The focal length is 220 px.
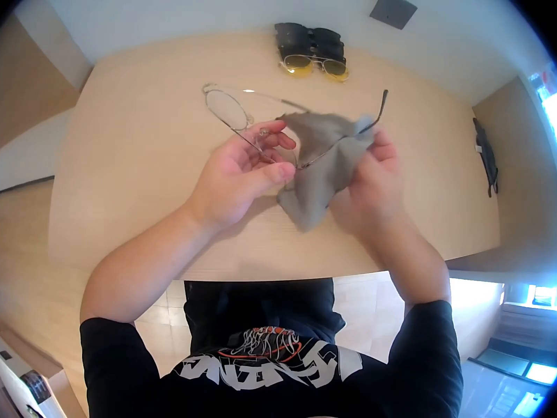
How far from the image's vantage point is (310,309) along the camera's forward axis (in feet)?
1.619

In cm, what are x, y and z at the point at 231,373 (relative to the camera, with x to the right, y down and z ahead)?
(-6.0, 22.0, 22.1)

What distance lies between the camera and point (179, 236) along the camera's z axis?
21.2cm

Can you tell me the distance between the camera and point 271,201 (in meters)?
0.297

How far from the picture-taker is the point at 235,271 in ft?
0.911

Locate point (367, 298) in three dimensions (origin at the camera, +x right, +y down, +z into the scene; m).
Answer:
(0.522, 0.504, 1.090)

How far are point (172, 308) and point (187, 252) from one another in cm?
95.9

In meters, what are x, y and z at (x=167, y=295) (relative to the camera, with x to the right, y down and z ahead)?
(-0.566, 0.439, 0.931)

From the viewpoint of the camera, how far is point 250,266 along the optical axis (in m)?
0.281

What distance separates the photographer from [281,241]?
0.292 meters

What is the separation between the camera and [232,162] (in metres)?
0.210

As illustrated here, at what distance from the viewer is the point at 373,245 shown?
0.928 ft

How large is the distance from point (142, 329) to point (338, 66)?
4.241 ft

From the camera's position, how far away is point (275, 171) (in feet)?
0.681

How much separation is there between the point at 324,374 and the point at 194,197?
0.281 m
